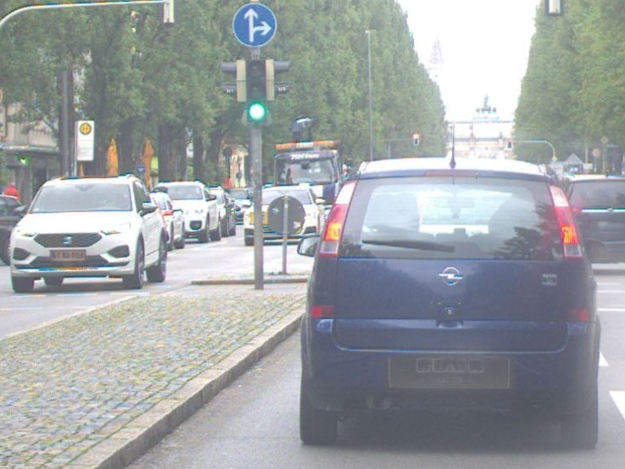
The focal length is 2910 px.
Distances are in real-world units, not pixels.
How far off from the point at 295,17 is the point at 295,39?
30cm

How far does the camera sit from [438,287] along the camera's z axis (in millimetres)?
15319

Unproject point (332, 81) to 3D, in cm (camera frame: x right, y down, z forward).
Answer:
(27, -207, 3969)

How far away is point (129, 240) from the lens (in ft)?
137

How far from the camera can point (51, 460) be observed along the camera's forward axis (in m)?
14.1

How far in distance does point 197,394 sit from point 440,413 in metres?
2.99

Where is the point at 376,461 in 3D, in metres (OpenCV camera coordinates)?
(0.34, 1.20, 15.43)

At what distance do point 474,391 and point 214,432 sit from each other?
2.39 metres

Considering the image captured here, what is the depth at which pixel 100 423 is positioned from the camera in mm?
16126

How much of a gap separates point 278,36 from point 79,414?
23099 millimetres

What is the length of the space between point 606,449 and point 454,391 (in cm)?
97

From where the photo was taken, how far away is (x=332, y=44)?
3959cm

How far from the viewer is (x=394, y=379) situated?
15377mm

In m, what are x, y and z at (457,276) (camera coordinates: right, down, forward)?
(0.77, 0.22, 15.39)

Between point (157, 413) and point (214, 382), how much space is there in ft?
7.43

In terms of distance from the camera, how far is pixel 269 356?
2224 centimetres

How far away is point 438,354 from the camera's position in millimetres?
15379

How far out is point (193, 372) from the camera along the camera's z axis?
781 inches
